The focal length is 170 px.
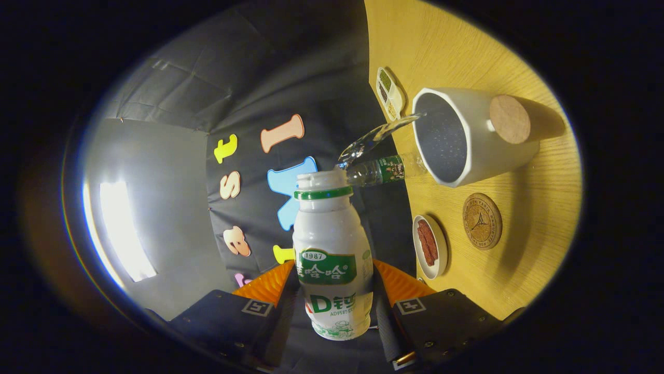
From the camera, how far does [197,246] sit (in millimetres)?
958

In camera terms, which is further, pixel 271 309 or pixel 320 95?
pixel 320 95

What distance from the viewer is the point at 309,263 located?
0.094 meters

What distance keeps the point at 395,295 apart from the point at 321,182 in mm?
90

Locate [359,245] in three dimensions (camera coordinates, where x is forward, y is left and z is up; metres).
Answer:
(0.100, -0.014, -0.037)

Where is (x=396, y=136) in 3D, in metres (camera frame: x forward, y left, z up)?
(0.585, -0.224, 0.249)

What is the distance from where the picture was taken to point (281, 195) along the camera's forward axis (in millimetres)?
849

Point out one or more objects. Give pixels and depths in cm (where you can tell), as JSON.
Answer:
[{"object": "small clear bottle", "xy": [386, 170]}, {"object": "small dish", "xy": [429, 246], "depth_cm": 40.1}, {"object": "desk", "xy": [539, 228]}, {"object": "coaster", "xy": [482, 221], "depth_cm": 18.1}, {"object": "cup", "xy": [467, 137]}, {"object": "divided tray", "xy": [389, 92], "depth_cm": 39.9}]

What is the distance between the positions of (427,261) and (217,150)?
1363 millimetres

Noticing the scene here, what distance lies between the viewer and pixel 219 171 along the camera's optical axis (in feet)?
3.128

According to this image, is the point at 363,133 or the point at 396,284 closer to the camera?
the point at 396,284

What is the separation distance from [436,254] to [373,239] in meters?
0.399

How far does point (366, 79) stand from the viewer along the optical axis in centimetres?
67.7

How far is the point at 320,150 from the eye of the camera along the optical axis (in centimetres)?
78.4

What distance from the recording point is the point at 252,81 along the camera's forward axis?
60.9 centimetres

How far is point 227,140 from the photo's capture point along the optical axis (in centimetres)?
91.6

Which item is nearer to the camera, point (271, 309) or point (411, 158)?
point (271, 309)

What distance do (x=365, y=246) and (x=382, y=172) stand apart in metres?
0.301
